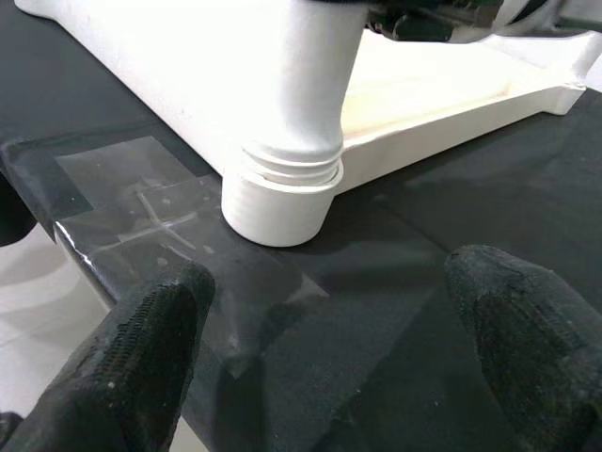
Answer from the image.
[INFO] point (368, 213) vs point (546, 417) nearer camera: Point (546, 417).
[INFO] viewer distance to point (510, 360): 7 cm.
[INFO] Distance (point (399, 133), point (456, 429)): 16 cm.
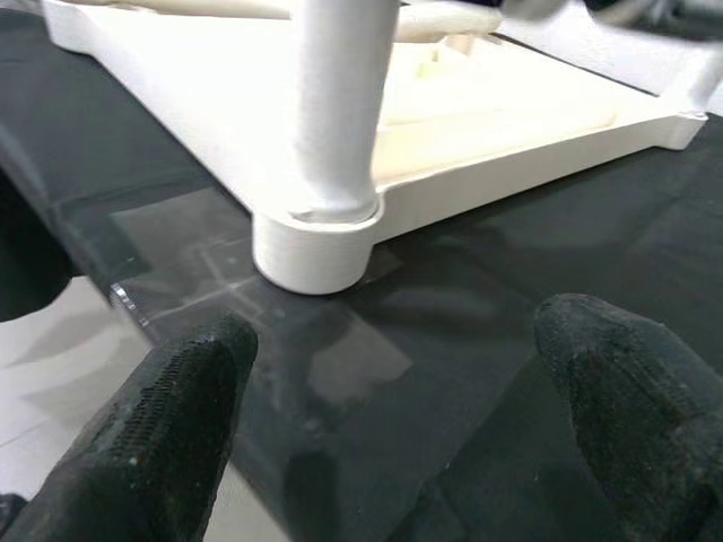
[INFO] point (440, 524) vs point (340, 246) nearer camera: Point (440, 524).
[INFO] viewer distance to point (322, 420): 16 cm.
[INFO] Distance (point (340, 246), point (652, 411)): 13 cm.
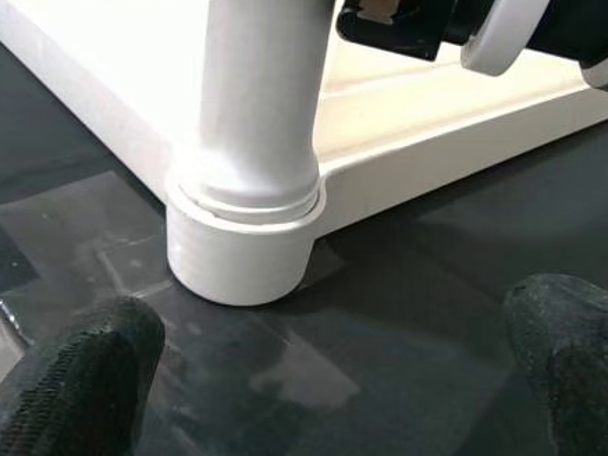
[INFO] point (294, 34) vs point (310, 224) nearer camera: Point (294, 34).
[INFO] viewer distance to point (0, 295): 19 cm.
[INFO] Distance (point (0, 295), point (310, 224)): 11 cm.
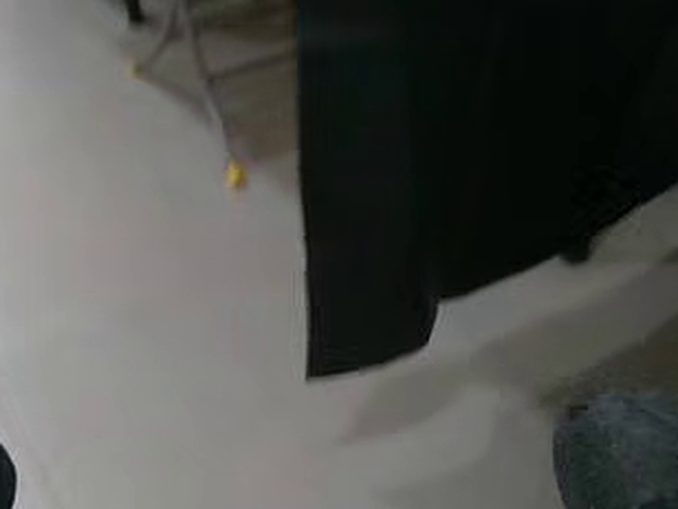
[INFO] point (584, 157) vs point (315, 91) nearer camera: Point (315, 91).
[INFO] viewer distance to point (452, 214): 87 cm.
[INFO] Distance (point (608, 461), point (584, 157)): 81 cm.
